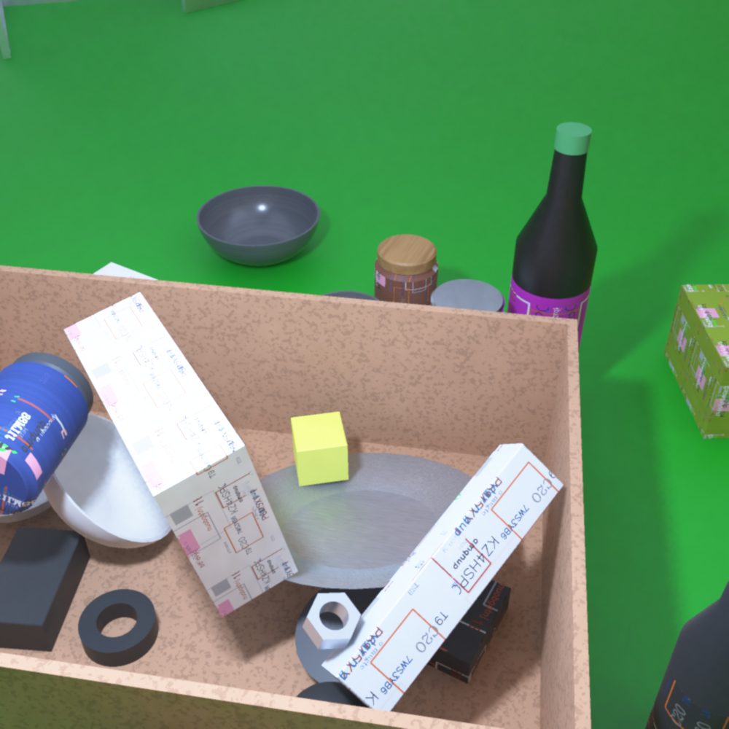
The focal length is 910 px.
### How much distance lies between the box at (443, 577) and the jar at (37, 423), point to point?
313 mm.

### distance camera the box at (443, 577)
613 mm.

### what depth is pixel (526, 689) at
694 mm.

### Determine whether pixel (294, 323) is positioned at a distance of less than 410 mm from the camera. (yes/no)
No.

